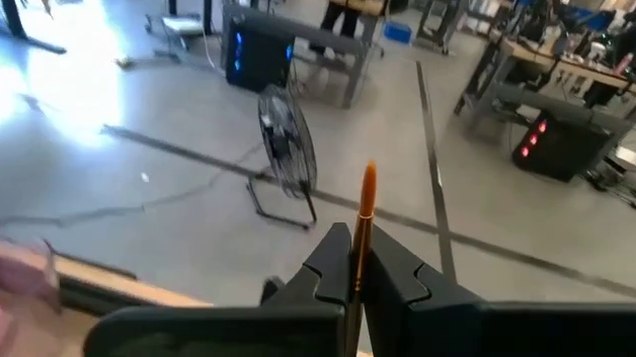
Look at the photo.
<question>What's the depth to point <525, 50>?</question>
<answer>Relative to the camera, point <525, 50> sits at a depth of 2.49 m.</answer>
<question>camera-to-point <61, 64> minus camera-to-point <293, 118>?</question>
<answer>The front-to-back separation from point <293, 118> back to point <61, 64> is 0.96 m.</answer>
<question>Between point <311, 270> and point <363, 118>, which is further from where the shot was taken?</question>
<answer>Seen from the camera, of point <363, 118> and point <311, 270> the further one is point <363, 118>.</answer>
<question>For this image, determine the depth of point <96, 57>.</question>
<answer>From the viewpoint of this photo, point <96, 57> is 2.51 m away.</answer>
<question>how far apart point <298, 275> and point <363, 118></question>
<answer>Going straight from point <298, 275> to point <363, 118> covers 2.77 m.</answer>
